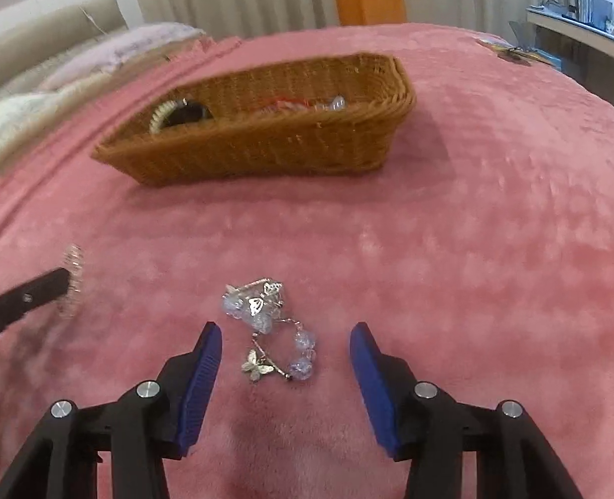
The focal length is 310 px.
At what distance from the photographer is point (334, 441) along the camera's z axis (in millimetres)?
102

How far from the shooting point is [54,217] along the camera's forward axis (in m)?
0.282

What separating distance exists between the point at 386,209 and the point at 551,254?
4.40 inches

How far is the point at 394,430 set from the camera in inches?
2.58

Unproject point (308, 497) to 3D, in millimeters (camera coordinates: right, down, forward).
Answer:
(2, 92, 86)

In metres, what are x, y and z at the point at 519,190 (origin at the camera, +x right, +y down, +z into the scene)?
(0.157, -0.043, 0.183)

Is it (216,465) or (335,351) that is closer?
(216,465)

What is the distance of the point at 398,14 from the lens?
55.40 inches

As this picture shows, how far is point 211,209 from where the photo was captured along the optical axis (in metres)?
0.221

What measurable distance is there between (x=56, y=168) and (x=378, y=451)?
2.106ft

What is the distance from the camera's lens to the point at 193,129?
196mm

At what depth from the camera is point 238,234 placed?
196 mm

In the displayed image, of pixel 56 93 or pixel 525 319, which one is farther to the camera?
pixel 56 93

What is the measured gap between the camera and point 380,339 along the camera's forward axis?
12.9 centimetres

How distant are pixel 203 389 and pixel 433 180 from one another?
0.196 meters

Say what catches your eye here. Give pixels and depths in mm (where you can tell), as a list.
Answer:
- wicker basket (270, 153): 215 mm
- bracelet (73, 277)

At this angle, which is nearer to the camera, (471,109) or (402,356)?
(402,356)

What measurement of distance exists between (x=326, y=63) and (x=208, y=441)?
13.83 inches
